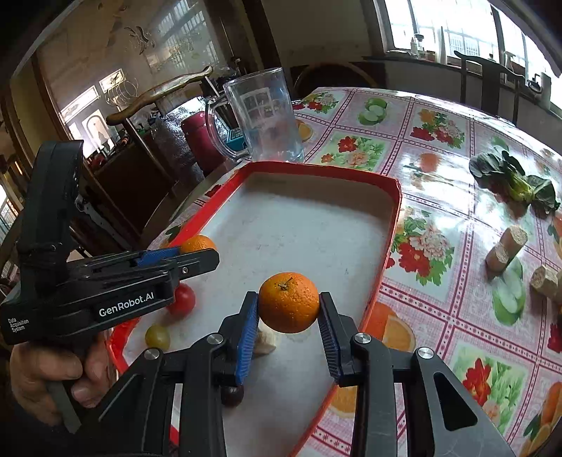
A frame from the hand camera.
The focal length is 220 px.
(1) Advising a photographer using on-camera flash on two matching objects: which risks being underexposed, the small orange at 287,298 or the red tomato at 184,295?
Solution: the red tomato
(2) With only the camera's flash as light, would the red tomato at 184,295 receive less flash light than the small orange at 287,298?
Solution: yes
(3) If the arms must not cross, with one working from the image's left and the other from its right, which object goes to the left arm, the small orange at 287,298 or the red tomato at 184,295?
Solution: the red tomato
(4) If you rotated the image a full 360 degrees, which side of the small orange at 287,298 would the red tomato at 184,295 be on, right or left?
Solution: left
